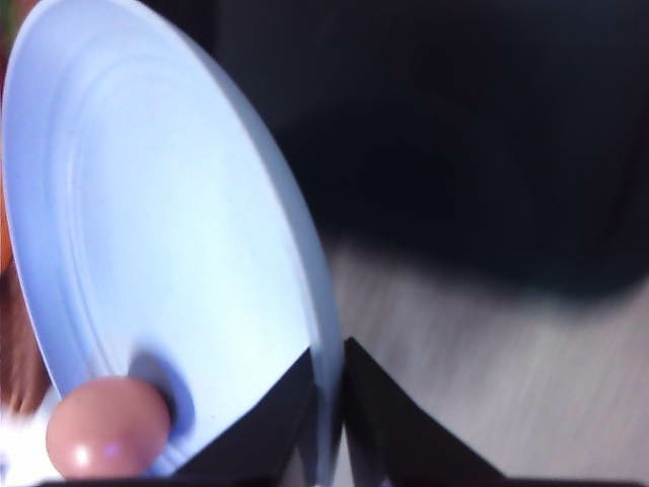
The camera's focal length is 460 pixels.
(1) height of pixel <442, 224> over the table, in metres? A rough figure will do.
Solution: 0.00 metres
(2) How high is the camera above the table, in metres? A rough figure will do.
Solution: 0.16 metres
